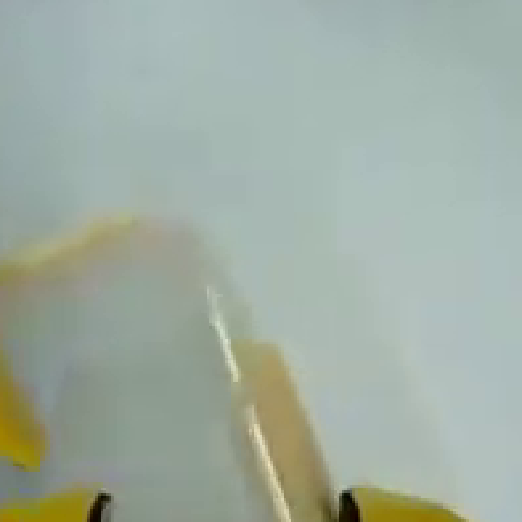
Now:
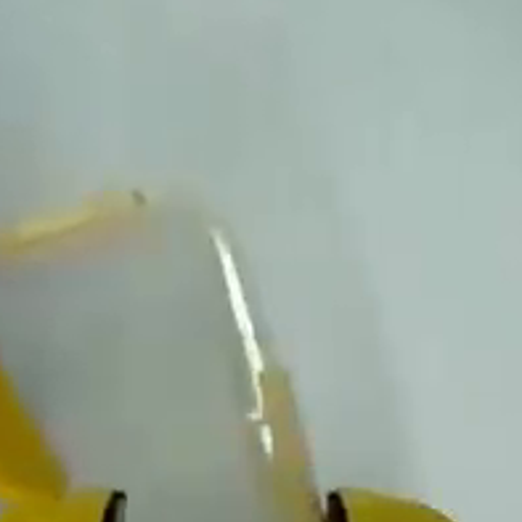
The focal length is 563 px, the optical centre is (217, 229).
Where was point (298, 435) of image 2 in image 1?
[291, 420]
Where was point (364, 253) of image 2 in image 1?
[339, 247]
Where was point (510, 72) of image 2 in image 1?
[463, 76]
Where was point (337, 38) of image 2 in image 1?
[300, 72]
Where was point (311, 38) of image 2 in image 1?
[277, 75]
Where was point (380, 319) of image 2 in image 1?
[361, 303]
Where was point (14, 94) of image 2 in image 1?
[15, 156]
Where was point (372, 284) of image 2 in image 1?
[350, 273]
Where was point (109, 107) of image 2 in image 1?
[100, 156]
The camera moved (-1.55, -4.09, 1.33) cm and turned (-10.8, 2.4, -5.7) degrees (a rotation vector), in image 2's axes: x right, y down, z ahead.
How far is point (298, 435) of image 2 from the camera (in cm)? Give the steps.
In image 1: (291, 420)
Lens distortion: too large to triangulate
Depth ≈ 19.2 cm
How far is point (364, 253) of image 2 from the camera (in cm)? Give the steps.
In image 1: (339, 247)
Lens distortion: small
With the camera's turn undone = (339, 247) rotated by (10.8, -2.4, 5.7) degrees = (318, 152)
Disparity in y = 152 - 253 = -101 px
Pixels from centre = 152 - 229 = -77 px
Depth = (focal length * move down - pixels from centre * move ahead) / disparity = (563 * (-4.09) - (-77) * 1.33) / (-101) = (-2302.67 - (-102.41)) / (-101) = -2200.26 / (-101) = 21.8 cm
